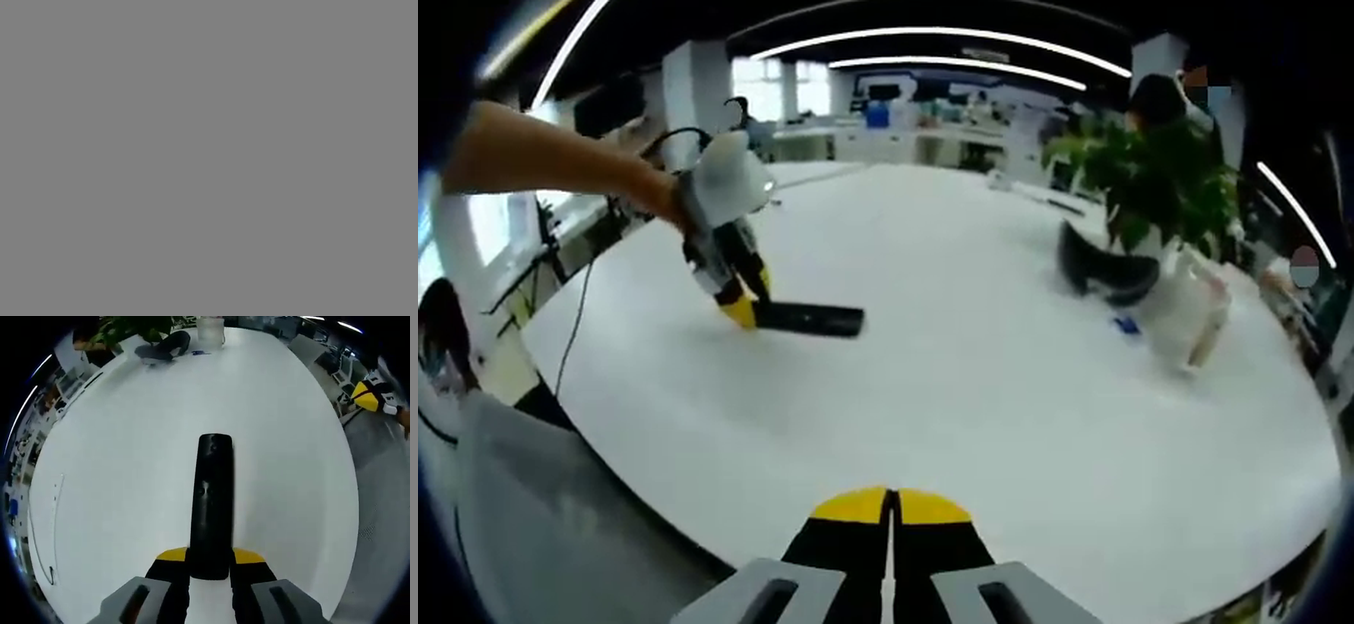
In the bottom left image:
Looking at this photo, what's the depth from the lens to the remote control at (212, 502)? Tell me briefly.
120 millimetres, roughly.
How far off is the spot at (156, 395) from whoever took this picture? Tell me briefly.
Close to 201 millimetres.
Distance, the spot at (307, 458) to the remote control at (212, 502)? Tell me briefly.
Around 146 millimetres, point to point.
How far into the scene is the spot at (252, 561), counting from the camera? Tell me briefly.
78 millimetres from the camera.
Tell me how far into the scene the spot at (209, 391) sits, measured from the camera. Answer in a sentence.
I'd estimate 198 millimetres.
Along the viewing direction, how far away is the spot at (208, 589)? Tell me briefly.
Depth: 112 millimetres.
